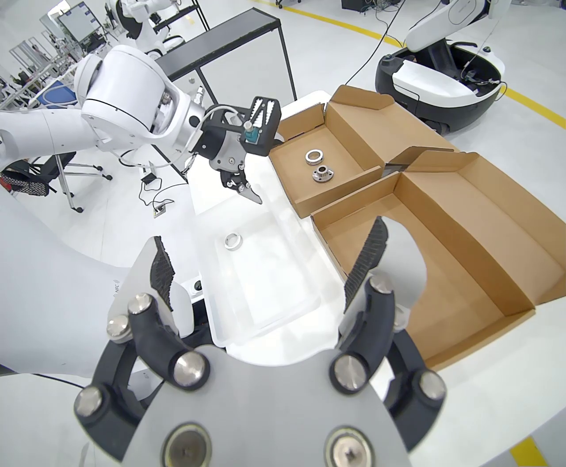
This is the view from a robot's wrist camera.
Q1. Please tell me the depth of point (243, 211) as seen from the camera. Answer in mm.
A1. 601mm.

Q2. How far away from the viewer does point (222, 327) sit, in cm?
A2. 42.1cm.

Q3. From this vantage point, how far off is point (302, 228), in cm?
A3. 52.1cm.

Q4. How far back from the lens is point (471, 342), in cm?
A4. 29.1cm.

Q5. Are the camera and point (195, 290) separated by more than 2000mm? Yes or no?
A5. No.

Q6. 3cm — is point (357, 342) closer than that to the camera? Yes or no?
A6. No.

